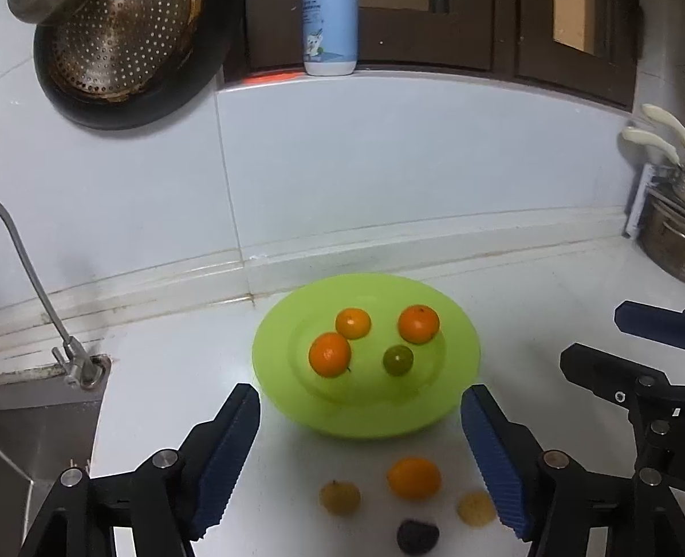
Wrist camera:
From this vantage point, how far off is pixel (x=237, y=121)?
A) 159 mm B) 323 mm
Answer:
B)
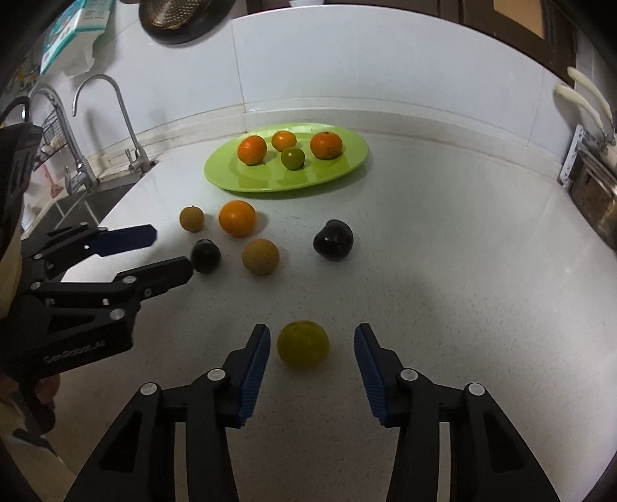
From this vantage point, how far off is pixel (x=452, y=389)?
A) 438 mm B) 233 mm C) 124 mm D) 66 mm
Answer:
D)
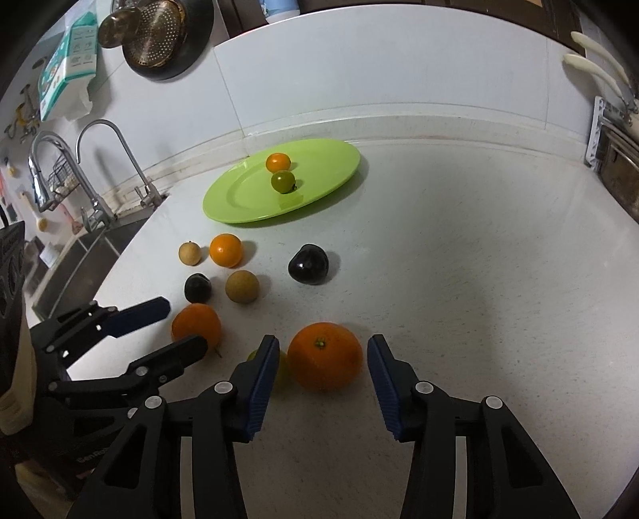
From this vantage point, how far off is pixel (x=393, y=326)?
A) 305 mm B) 152 mm
Answer:
B)
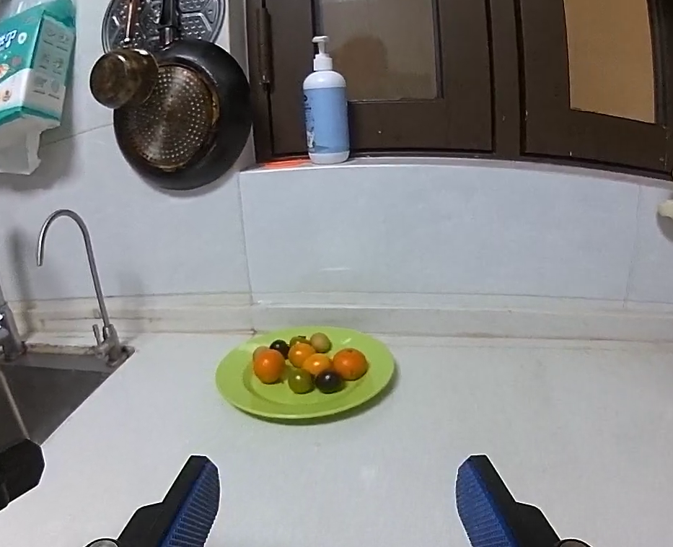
From this vantage point, how far off is pixel (x=179, y=357)?
A) 609 mm B) 1224 mm
Answer:
A)
